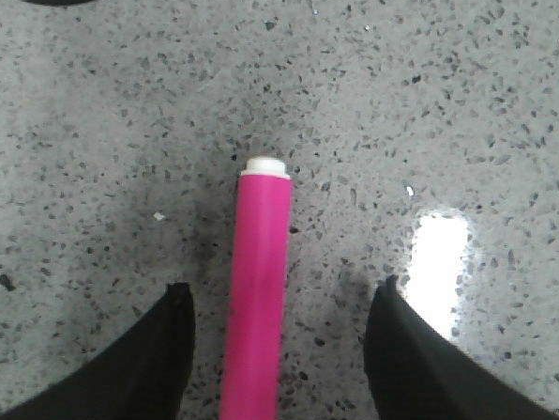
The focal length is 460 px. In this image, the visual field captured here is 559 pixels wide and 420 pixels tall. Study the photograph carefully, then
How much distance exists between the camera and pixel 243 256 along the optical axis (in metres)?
0.131

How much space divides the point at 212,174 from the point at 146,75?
0.133ft

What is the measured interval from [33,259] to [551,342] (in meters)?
0.158

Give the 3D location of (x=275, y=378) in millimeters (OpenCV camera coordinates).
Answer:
(-1, 46, 131)

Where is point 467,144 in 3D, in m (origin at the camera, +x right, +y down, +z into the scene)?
(0.058, -0.020, 0.142)

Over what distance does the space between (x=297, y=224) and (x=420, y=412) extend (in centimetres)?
7.2

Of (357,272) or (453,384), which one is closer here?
(453,384)

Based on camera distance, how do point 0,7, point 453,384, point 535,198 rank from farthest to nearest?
point 0,7 > point 535,198 > point 453,384

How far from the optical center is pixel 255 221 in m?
0.131

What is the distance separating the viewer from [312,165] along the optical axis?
0.477ft

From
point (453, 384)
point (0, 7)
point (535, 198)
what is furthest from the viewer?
point (0, 7)

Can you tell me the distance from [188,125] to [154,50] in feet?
0.095

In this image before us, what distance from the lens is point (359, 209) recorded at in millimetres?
143

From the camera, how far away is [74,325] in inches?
5.75

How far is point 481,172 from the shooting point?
0.141 metres

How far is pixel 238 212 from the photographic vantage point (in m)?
0.134

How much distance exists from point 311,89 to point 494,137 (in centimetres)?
5.8

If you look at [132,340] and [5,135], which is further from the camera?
[5,135]

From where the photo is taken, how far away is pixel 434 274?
0.139 metres

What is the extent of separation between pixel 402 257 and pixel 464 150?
1.50 inches

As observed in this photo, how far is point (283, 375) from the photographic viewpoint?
0.140m

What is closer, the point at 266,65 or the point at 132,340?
the point at 132,340

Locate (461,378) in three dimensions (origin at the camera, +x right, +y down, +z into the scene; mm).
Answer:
(30, 27, 77)
